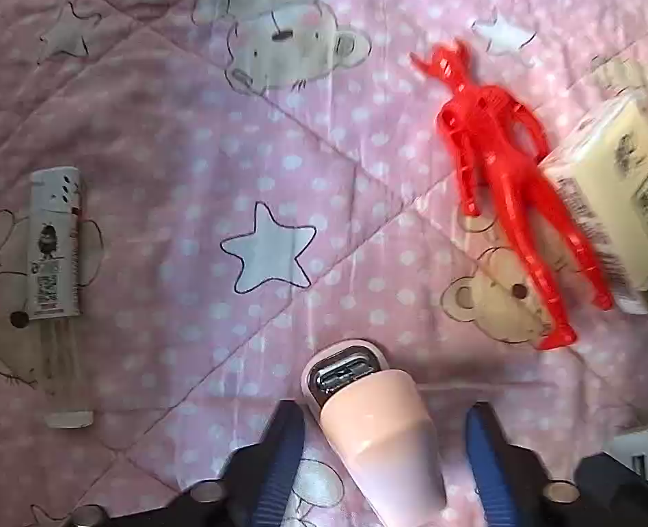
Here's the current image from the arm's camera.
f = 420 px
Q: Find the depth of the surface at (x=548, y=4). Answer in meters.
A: 0.153m
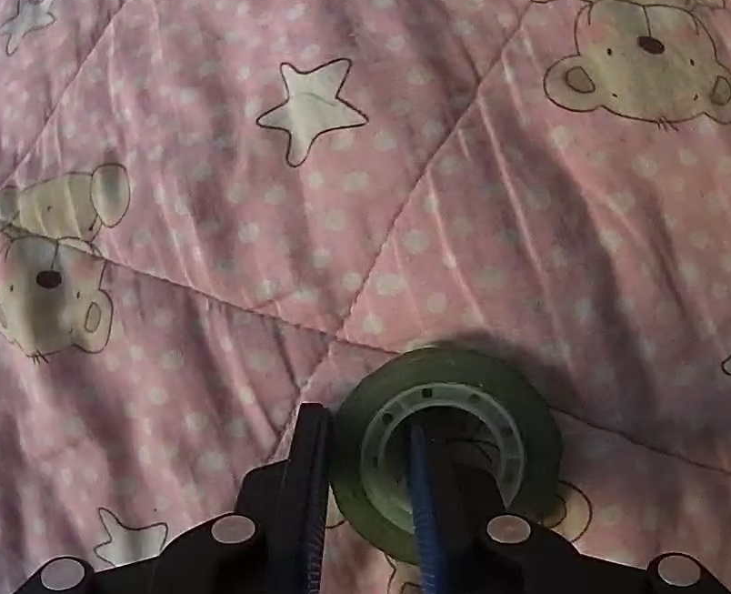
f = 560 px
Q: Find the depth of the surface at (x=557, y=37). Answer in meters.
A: 0.123m
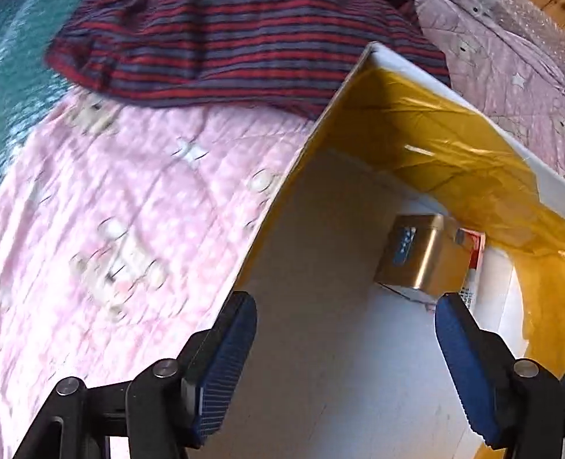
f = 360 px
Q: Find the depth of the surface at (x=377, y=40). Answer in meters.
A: 0.226m
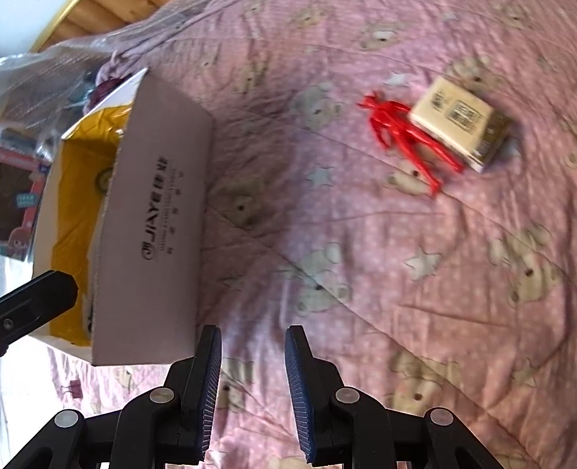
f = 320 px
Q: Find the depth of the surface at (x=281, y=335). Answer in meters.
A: 0.266m
